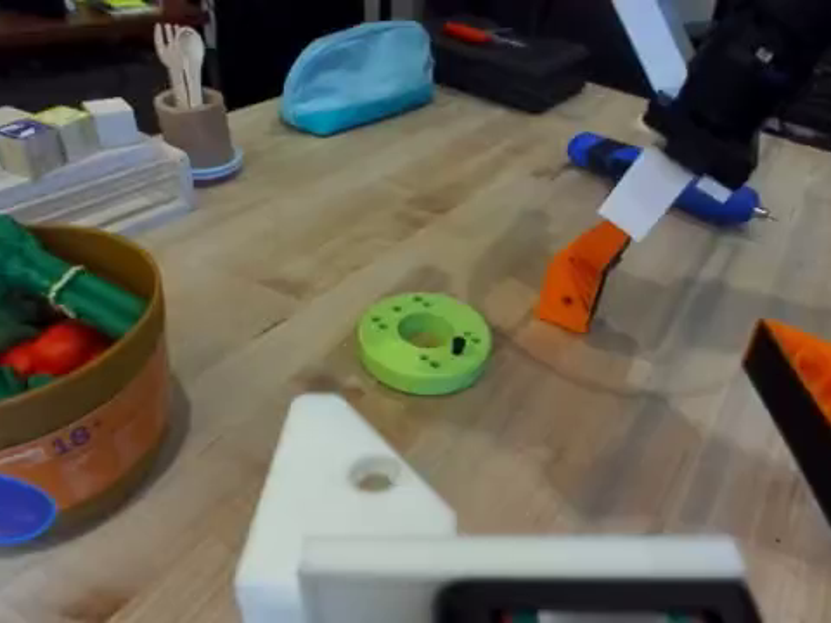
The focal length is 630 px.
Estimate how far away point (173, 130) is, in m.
0.551
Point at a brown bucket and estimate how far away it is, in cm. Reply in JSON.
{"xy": [70, 438], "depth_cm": 26.0}
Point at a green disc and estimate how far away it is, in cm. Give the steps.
Location: (425, 334)
Edge pixels: (359, 343), (490, 343)
Size in pixels = 490 - 359 = 131 px
Physical size ≈ 8.6 cm
Depth = focal length * physical size / size in pixels = 630 * 8.6 / 131 = 41.4 cm
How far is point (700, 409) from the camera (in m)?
0.416
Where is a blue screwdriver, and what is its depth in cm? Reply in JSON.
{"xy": [605, 156], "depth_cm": 67.2}
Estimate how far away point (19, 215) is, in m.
0.449
